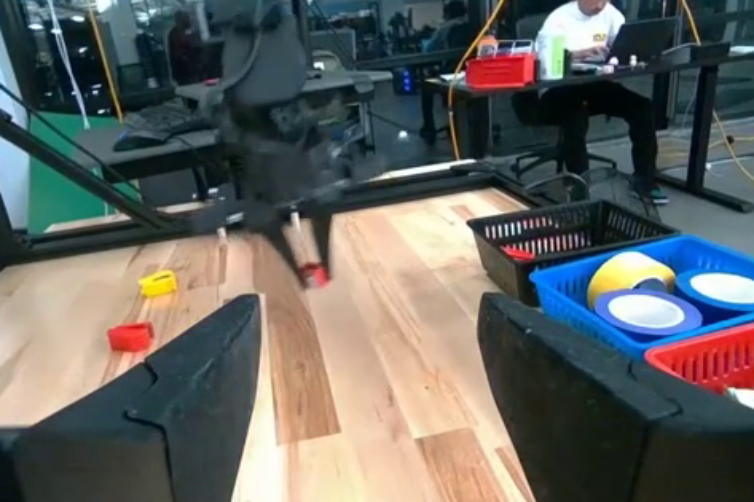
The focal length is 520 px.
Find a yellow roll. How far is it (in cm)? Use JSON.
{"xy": [632, 271], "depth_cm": 37.9}
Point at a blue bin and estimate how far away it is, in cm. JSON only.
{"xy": [686, 254], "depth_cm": 41.8}
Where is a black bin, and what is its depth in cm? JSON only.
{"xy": [571, 231], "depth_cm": 53.7}
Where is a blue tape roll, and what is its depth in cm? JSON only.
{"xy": [649, 313], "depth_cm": 33.8}
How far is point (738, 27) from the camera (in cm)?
354.8
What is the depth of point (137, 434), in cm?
5.5
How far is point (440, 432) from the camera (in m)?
0.331
